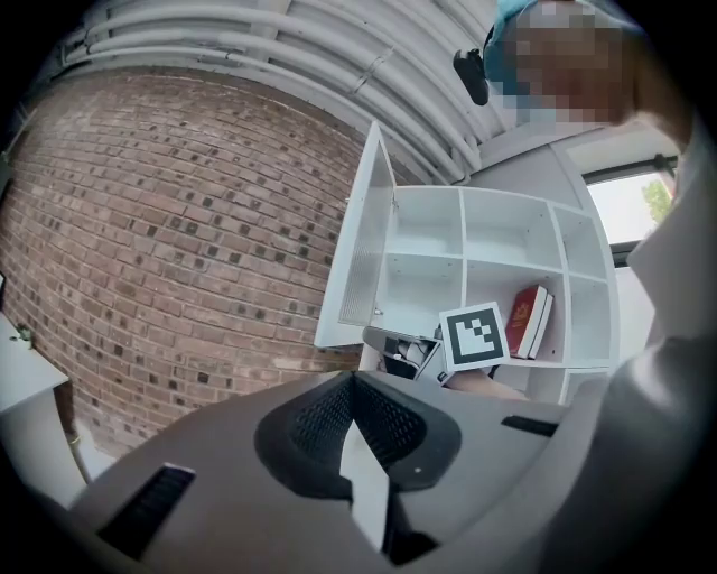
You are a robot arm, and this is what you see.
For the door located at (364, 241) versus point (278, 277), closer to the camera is the door located at (364, 241).
